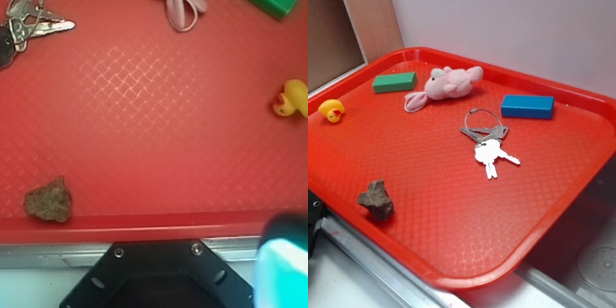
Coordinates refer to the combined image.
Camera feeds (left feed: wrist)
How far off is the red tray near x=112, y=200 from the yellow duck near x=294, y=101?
17.0 cm
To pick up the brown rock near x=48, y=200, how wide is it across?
3.7 cm
